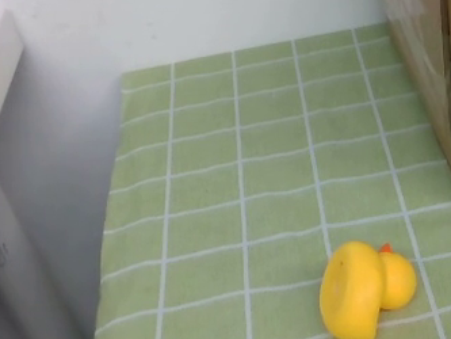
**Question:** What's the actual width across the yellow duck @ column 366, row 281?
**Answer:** 5.1 cm.

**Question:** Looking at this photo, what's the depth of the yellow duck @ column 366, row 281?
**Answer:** 39.9 cm.

